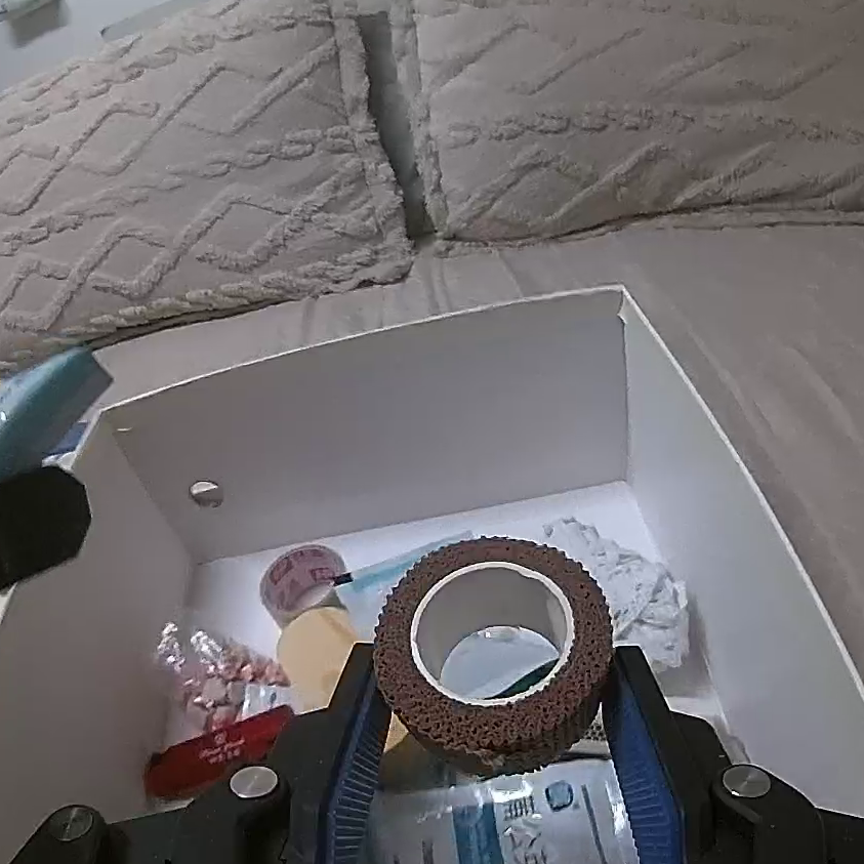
Prompt: The brown bandage roll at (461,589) narrower than 2.5 cm? Write 1 for yes and 0 for no.
Response: 0

Prompt: What displacement of the brown bandage roll at (461,589), in camera-frame left/right, up/down and forward/back, would make it coincide with the white box at (501,418)? I need it in cm.
Response: Right: 0.8 cm, up: 5.6 cm and forward: 18.3 cm.

